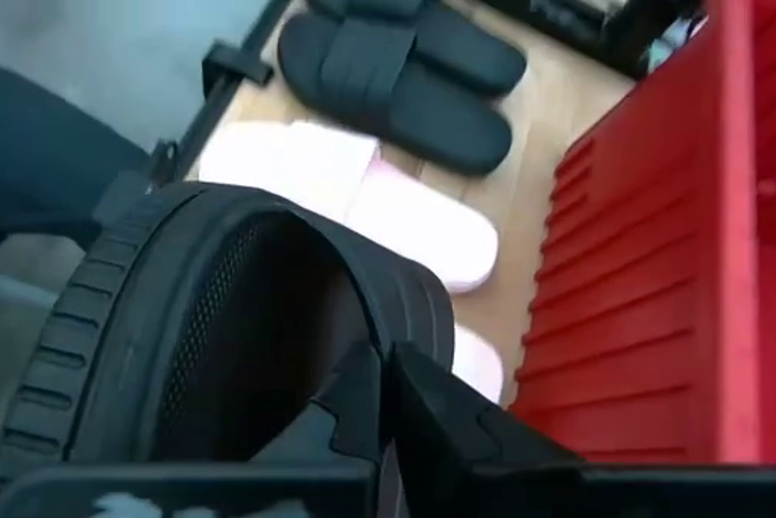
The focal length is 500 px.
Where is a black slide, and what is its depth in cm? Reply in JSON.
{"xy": [357, 81], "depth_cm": 41.2}
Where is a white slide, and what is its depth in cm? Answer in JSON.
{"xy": [304, 160], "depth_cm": 36.9}
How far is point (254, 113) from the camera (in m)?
0.435
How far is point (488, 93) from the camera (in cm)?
48.7
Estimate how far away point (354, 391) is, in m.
0.079
